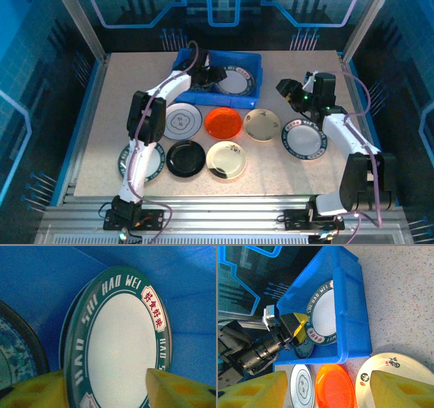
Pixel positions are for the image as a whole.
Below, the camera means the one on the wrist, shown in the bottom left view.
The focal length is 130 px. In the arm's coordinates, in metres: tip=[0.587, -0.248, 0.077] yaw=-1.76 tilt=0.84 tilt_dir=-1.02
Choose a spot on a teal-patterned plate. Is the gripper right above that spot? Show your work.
Teal-patterned plate: pixel (13, 350)
Spot straight below the gripper: (91, 367)
Offset right in the picture ≈ -0.055 m
Offset up in the picture ≈ 0.017 m
Picture right, in the arm's axes = (cos(yaw), sin(yaw)) = (cos(-1.76), sin(-1.76)) = (-0.188, -0.982)
Picture up, in the arm's axes = (-sin(yaw), cos(yaw)) = (0.982, -0.188)
Move = offset right × picture right + offset up × picture up = -0.055 × (-0.188, -0.982) + 0.017 × (0.982, -0.188) = (0.027, 0.051) m
Goal = tip + move = (0.587, -0.248) + (0.027, 0.051) = (0.614, -0.197) m
Length of the move = √(0.027² + 0.051²) = 0.058 m
Lined up (within 0.02 m)? 0.058 ≥ 0.02, so no
